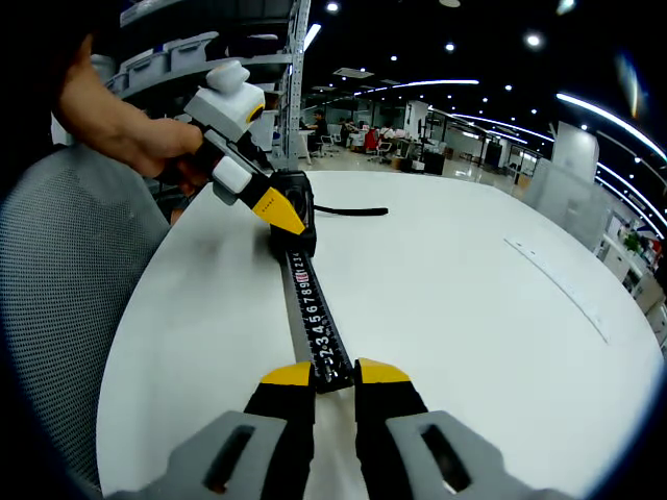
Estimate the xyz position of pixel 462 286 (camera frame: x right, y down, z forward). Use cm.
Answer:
(13.6, 3.3, 21.4)

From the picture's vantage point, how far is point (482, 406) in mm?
104

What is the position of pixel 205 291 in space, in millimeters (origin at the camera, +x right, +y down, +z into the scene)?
(-127, 33, 183)

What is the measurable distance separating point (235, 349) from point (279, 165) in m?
1.070

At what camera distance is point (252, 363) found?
132mm

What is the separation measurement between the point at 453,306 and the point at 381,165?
15.280 ft

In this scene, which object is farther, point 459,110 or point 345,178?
point 459,110

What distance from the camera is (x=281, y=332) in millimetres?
157

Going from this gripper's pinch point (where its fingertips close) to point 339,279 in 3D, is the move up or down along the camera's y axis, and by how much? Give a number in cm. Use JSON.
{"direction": "up", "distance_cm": 4.0}

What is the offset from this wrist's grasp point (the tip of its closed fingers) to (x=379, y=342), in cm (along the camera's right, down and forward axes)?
(2.7, 0.3, 3.1)

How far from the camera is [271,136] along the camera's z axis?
113.8cm

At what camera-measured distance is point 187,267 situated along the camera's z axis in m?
0.209

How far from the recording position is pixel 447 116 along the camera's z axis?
15.774ft

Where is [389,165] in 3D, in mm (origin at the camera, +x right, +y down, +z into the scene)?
(1115, -2024, 4463)

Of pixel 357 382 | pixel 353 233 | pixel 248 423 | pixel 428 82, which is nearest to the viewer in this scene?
pixel 248 423

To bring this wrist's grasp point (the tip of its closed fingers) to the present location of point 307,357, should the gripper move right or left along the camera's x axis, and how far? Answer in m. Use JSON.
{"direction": "left", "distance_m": 0.024}

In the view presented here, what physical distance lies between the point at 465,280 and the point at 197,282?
0.958 feet

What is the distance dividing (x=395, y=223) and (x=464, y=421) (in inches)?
11.28

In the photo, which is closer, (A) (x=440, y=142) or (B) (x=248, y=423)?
(B) (x=248, y=423)

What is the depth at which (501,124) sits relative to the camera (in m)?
4.161

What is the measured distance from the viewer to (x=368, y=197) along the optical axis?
1.394 feet

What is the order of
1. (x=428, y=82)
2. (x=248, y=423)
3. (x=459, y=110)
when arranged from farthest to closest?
(x=459, y=110)
(x=428, y=82)
(x=248, y=423)

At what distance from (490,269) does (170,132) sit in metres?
0.400

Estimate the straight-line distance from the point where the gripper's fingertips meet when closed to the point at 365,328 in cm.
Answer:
4.5

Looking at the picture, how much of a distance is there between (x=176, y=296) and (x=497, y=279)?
0.368 m

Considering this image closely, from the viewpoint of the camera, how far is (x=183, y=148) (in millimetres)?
149

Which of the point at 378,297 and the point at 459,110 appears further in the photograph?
the point at 459,110
